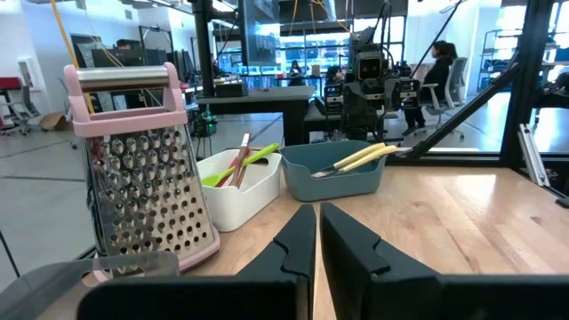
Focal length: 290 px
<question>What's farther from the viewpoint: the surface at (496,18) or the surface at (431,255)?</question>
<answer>the surface at (496,18)</answer>
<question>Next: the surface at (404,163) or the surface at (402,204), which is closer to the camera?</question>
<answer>the surface at (402,204)</answer>
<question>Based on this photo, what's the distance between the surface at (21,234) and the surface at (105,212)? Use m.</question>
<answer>2.576 metres</answer>
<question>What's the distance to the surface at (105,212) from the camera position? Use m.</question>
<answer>0.308 metres</answer>
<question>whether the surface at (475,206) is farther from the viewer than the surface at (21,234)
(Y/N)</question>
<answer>N</answer>
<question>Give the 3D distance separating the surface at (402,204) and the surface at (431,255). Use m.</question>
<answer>0.157 metres</answer>
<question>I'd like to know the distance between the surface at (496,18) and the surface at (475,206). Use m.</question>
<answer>4.410 metres</answer>
